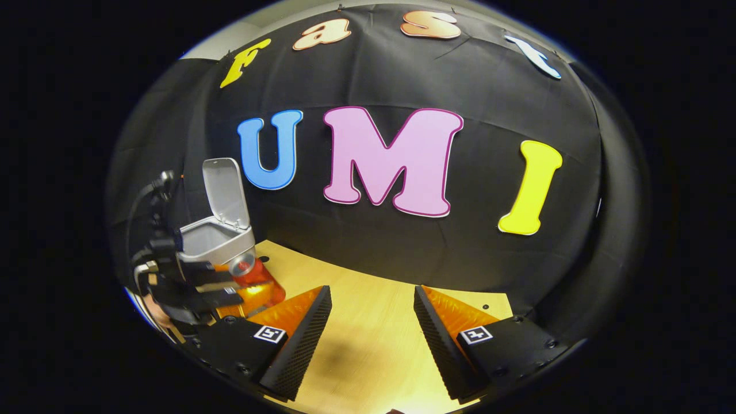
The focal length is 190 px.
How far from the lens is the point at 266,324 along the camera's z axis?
7.6 cm

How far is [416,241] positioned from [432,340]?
429 millimetres

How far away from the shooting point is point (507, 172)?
0.34m

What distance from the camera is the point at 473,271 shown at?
485 mm

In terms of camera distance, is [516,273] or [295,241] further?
[295,241]

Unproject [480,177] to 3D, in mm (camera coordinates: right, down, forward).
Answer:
(263, -92, 374)

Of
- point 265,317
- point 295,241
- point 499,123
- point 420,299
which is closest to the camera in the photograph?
point 265,317

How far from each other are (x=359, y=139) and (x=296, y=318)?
0.43 m

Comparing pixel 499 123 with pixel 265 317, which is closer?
pixel 265 317

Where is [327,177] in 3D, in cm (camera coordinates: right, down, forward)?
(-12.0, -11.0, 50.0)

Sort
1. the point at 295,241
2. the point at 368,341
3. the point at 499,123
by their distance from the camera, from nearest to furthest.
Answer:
1. the point at 499,123
2. the point at 368,341
3. the point at 295,241

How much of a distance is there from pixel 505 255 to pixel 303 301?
559mm

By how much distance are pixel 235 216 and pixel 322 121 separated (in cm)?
36.6

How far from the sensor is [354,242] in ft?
1.88

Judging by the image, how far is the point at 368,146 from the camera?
42.3 centimetres

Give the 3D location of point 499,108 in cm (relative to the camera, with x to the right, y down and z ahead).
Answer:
(31.1, -28.2, 28.9)

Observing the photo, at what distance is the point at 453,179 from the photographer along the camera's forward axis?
396 millimetres

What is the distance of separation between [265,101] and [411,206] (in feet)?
2.07

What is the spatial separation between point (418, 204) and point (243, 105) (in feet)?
2.46

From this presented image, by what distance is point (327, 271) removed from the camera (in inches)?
24.42

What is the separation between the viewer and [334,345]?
325 mm

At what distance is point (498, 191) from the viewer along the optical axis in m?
0.37
